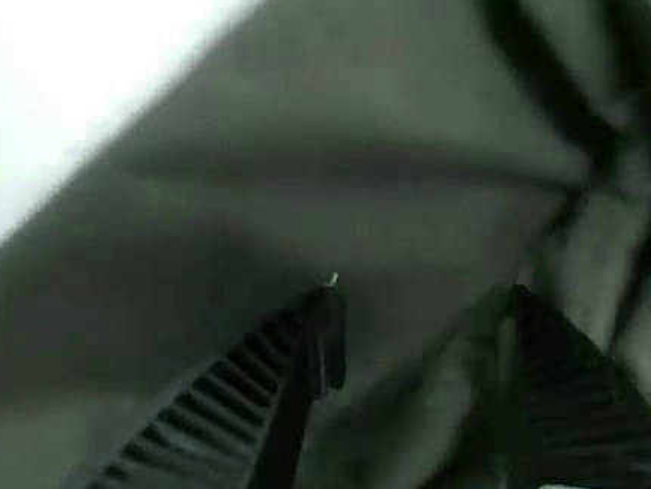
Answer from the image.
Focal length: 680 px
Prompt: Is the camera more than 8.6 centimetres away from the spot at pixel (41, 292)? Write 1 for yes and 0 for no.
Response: 1

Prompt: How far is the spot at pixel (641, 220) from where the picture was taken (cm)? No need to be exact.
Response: roughly 12 centimetres

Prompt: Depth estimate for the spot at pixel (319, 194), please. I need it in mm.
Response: roughly 122 millimetres

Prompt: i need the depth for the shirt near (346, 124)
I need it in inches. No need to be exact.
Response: roughly 4 inches

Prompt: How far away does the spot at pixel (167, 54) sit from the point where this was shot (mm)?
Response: roughly 119 millimetres

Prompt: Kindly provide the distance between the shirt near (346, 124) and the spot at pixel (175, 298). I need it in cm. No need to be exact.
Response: roughly 5 centimetres

